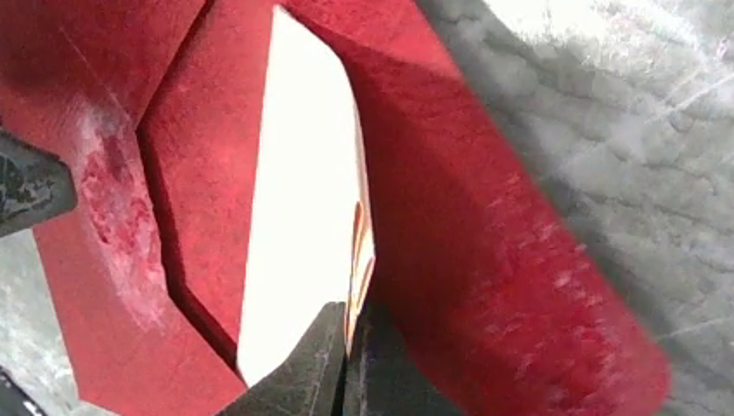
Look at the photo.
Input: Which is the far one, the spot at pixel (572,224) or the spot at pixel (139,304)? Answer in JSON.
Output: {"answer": "spot at pixel (139,304)"}
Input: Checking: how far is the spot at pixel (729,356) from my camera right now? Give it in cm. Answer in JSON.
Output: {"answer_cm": 12.5}
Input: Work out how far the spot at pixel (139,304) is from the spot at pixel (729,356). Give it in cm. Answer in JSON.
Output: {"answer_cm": 15.6}
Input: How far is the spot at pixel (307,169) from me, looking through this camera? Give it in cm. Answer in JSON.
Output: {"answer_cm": 15.5}
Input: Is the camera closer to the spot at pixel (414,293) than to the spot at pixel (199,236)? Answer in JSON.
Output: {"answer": true}
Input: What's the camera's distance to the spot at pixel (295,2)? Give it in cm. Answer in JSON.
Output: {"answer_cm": 14.4}
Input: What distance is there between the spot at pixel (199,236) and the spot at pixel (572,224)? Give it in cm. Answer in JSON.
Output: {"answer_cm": 9.8}
